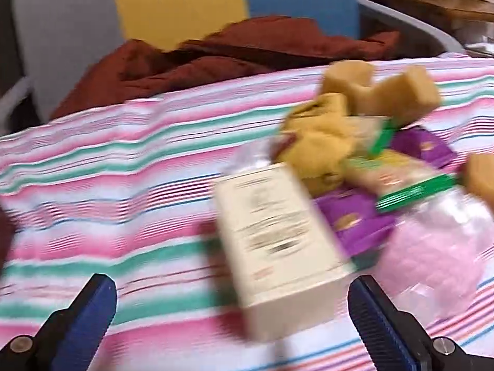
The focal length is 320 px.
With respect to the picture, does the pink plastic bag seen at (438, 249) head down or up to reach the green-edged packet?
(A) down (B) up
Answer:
B
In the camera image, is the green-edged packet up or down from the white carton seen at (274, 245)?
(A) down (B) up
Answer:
B
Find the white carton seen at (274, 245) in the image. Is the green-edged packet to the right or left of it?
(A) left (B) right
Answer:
B
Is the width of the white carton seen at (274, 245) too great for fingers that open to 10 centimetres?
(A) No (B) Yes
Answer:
A
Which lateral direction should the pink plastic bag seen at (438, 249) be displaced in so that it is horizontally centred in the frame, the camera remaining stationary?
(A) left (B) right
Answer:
A
